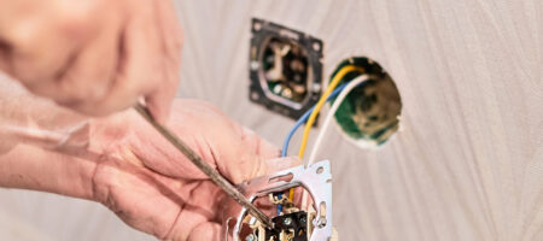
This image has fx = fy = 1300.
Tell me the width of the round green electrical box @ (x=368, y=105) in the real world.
6.6 centimeters

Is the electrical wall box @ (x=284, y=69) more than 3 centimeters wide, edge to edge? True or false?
true

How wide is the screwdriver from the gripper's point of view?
0.6 centimeters

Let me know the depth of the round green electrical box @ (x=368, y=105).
96.5 centimeters

